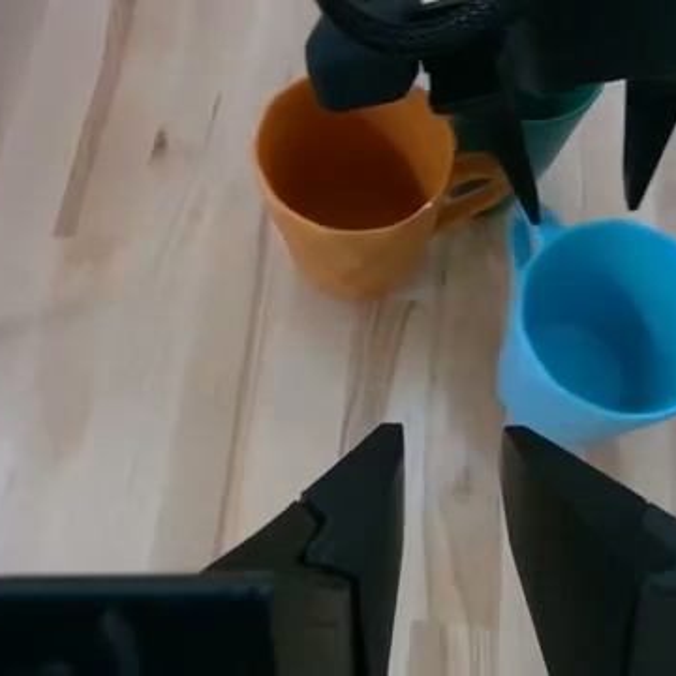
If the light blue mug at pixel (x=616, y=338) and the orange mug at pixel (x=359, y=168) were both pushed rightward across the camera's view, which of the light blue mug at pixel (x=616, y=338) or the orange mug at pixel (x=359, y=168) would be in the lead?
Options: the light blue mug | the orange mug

the light blue mug

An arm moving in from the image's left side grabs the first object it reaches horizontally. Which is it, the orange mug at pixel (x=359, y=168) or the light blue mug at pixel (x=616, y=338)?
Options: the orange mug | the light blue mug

the orange mug

